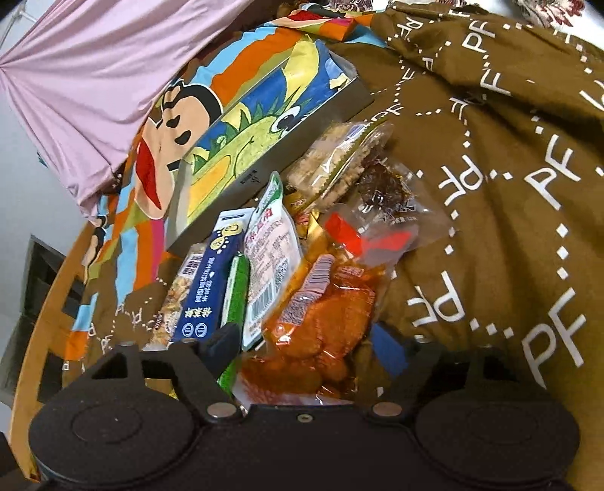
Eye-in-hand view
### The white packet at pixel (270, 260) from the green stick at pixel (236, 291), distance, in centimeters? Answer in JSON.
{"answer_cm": 4.1}

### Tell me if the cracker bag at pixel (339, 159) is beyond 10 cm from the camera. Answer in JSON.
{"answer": true}

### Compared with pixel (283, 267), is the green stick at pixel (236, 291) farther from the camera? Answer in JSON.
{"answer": true}

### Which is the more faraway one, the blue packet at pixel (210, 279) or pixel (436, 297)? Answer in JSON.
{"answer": "blue packet at pixel (210, 279)"}

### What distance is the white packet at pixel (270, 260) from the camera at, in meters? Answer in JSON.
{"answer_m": 0.232}

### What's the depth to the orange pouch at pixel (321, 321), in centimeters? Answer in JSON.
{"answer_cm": 14.0}

